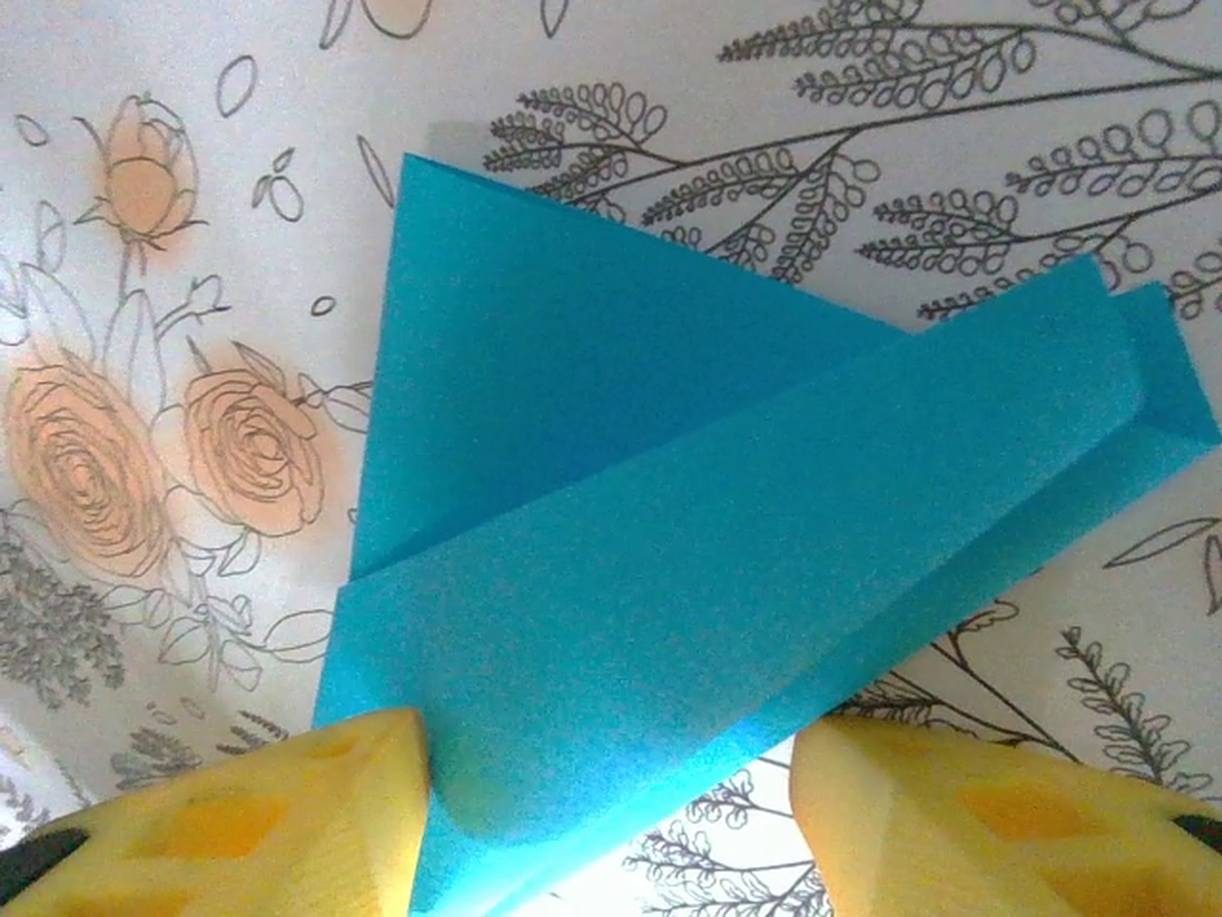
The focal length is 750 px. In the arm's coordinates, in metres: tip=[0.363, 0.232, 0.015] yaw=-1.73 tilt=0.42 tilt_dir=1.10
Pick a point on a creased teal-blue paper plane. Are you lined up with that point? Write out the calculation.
Creased teal-blue paper plane: at (676, 495)
Where the gripper would land: (626, 742)
Gap right in the picture ≈ 0.007 m
Gap up in the picture ≈ 0.034 m
Picture right, in the arm's axes = (cos(yaw), sin(yaw)) = (cos(-1.73), sin(-1.73)) = (-0.159, -0.987)
Picture up, in the arm's axes = (-sin(yaw), cos(yaw)) = (0.987, -0.159)
Move = gap right × picture right + gap up × picture up = 0.007 × (-0.159, -0.987) + 0.034 × (0.987, -0.159) = (0.032, -0.012) m
New position = tip + move = (0.363, 0.232) + (0.032, -0.012) = (0.395, 0.220) m
Distance to move = √(0.032² + (-0.012)²) = 0.034 m
Lined up (within 0.02 m)? 0.034 ≥ 0.02, so no
